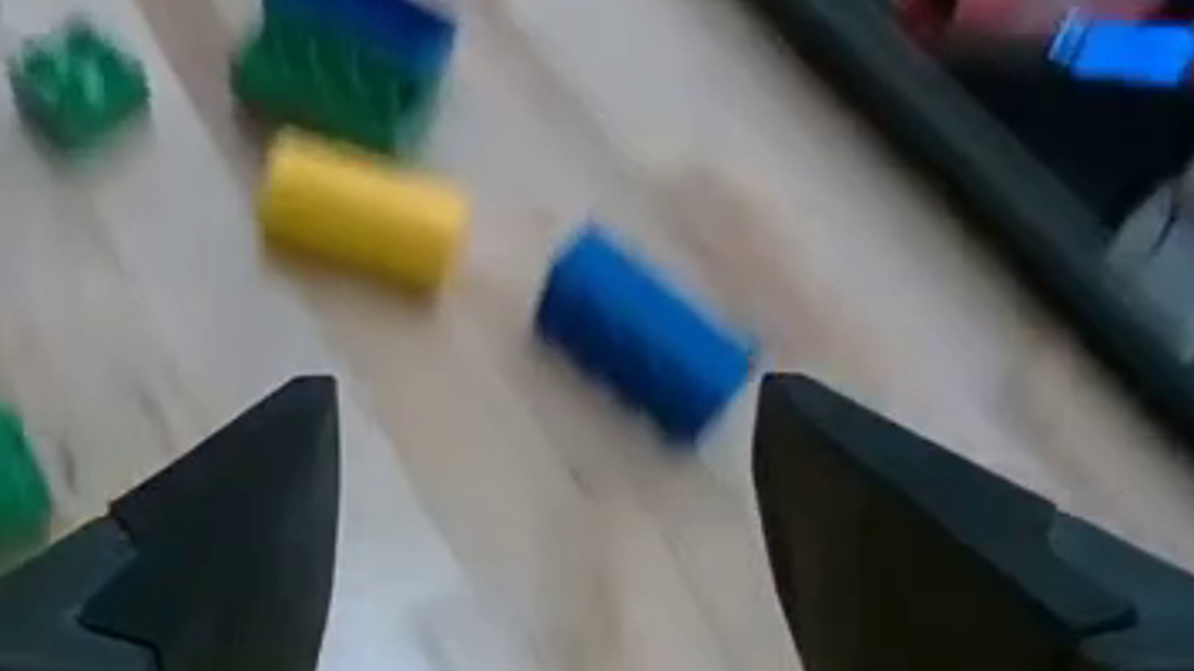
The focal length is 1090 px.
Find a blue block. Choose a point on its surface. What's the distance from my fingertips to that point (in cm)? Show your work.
Where the fingertips would meet: at (544, 427), depth ≈ 10.9 cm
Blue block: at (638, 330), depth ≈ 31.1 cm
Forward = object depth - fingertip depth = 31.1 - 10.9 = 20.2 cm
Right of the fingertips ≈ 4.7 cm
Down from the fingertips ≈ 0.7 cm
Distance = √(forward² + right² + down²) = √(20.2² + 4.7² + 0.7²) = 20.8 cm
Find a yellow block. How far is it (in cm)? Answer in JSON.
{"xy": [357, 209], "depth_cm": 32.9}
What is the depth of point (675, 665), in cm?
28.7
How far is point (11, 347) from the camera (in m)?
0.311
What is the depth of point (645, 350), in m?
0.312
